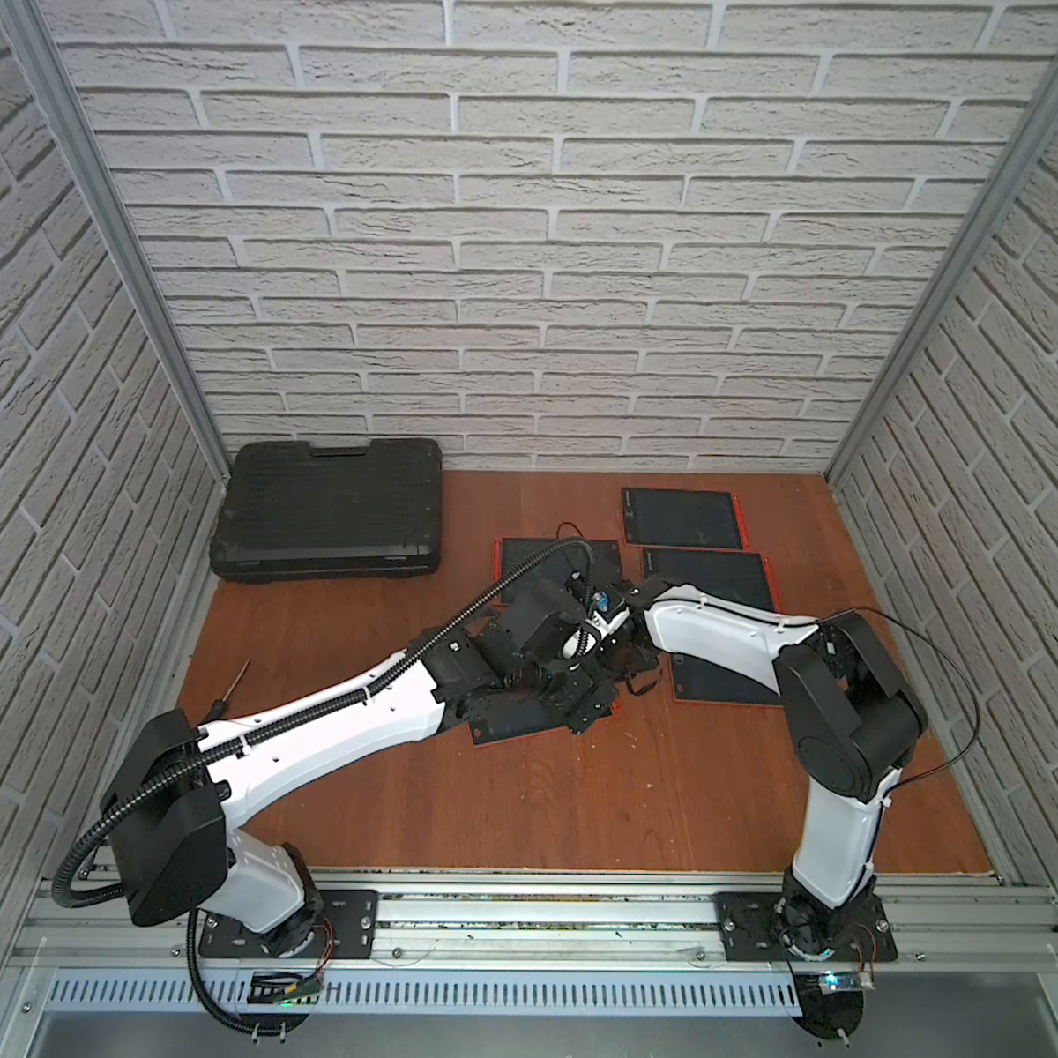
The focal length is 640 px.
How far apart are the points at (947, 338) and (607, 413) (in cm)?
52.7
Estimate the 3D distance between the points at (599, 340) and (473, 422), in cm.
27.4
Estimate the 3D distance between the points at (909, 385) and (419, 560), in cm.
85.6
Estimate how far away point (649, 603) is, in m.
0.687
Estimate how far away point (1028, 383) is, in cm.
81.4
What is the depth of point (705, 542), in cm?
113.3
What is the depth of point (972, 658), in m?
0.908
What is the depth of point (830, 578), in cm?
108.4
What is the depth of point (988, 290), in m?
0.886
